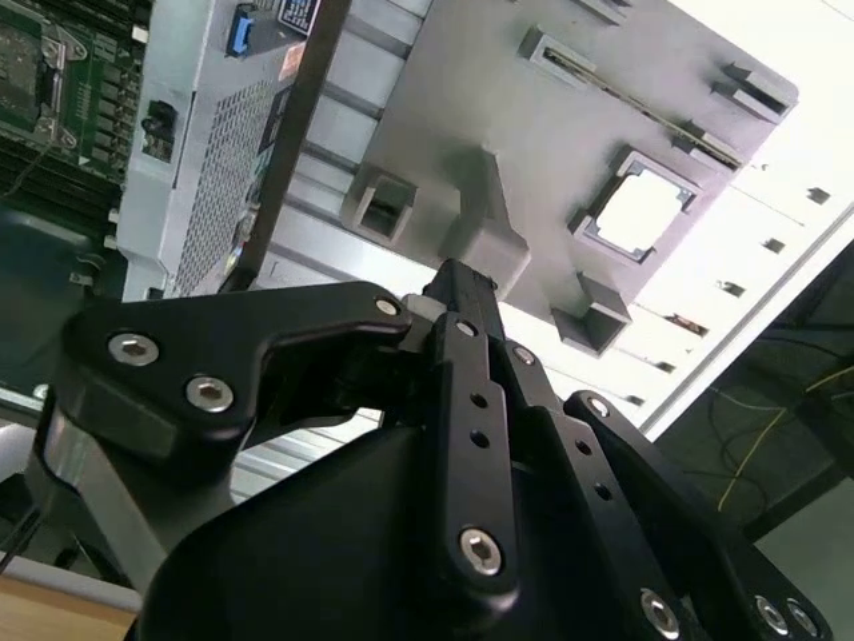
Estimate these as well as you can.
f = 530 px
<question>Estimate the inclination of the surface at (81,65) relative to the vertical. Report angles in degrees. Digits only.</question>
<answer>87</answer>
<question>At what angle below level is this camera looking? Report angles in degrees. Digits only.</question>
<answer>56</answer>
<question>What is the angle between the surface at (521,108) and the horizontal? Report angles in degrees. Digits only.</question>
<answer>0</answer>
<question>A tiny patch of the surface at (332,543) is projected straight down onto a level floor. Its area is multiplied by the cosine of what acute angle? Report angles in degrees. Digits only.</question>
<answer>82</answer>
